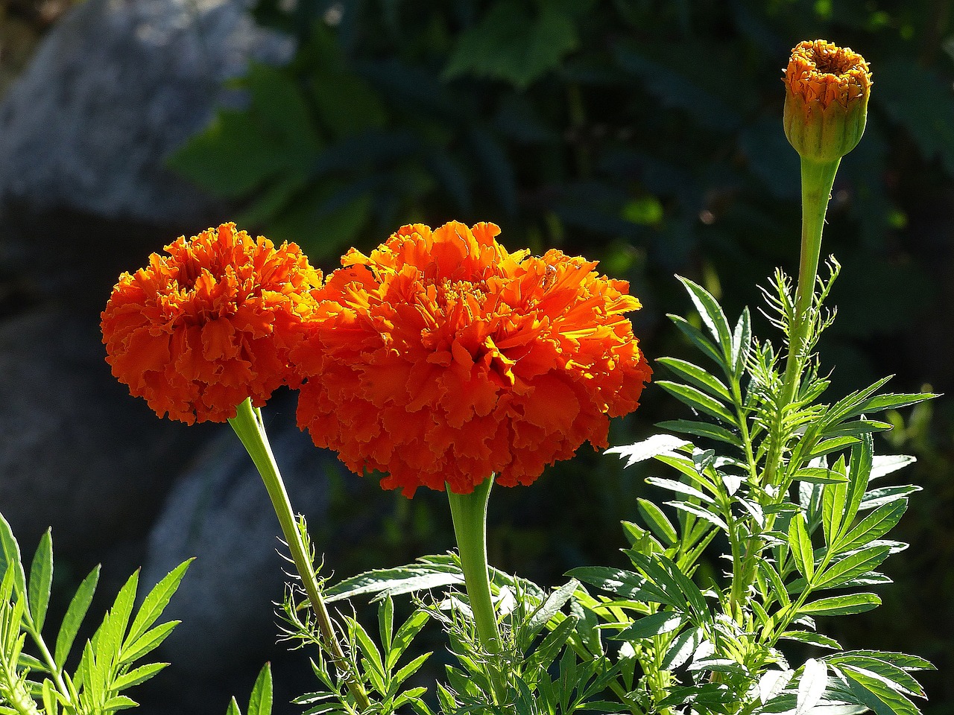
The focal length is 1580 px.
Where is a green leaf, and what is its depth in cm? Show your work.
Pixel: (396, 581)
Edge pixels: (326, 592), (460, 572)
Size in the image = √((460 − 326)² + (592 − 572)²) = 135 px
Real size ≈ 3.5 cm
Distance = focal length × real size ÷ size in the image = 1580 × 3.5 ÷ 135 = 41.0 cm
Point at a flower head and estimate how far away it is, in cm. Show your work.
Pixel: (465, 360)
Edge pixels: (299, 369), (639, 351)
Size in the image = √((639 − 299)² + (369 − 351)²) = 340 px
Real size ≈ 7.8 cm
Distance = focal length × real size ÷ size in the image = 1580 × 7.8 ÷ 340 = 36.2 cm
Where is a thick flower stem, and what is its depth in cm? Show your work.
Pixel: (804, 289)
Edge pixels: (773, 483), (821, 163)
Size in the image = √((821 − 773)² + (483 − 163)²) = 324 px
Real size ≈ 7.7 cm
Distance = focal length × real size ÷ size in the image = 1580 × 7.7 ÷ 324 = 37.5 cm
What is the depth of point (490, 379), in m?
0.359
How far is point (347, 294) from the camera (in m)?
0.373
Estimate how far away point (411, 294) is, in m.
0.370
